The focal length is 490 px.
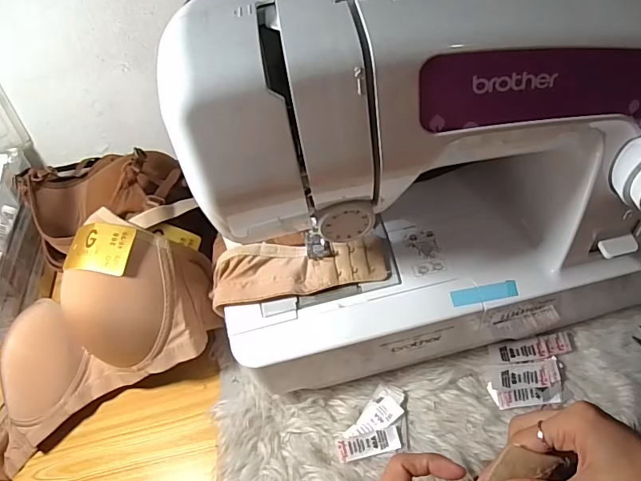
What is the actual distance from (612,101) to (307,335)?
235 millimetres

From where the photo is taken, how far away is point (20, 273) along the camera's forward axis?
1.468 feet

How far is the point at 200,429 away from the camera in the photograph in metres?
0.391

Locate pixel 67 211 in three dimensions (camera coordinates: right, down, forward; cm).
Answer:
(-27.4, -4.1, 48.0)

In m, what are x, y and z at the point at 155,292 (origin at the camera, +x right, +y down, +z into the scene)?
(-0.124, 0.034, 0.352)

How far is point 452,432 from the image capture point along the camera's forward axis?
344 mm

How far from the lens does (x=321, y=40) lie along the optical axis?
0.188 m

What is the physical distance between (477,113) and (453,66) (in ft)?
0.092

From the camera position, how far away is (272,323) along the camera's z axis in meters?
0.336

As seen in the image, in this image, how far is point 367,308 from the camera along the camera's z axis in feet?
1.078

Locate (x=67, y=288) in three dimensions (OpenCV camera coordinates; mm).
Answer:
(-205, 29, 354)

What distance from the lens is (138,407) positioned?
0.406 metres

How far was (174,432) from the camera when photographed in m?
0.391

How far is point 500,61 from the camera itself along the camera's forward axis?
0.193m
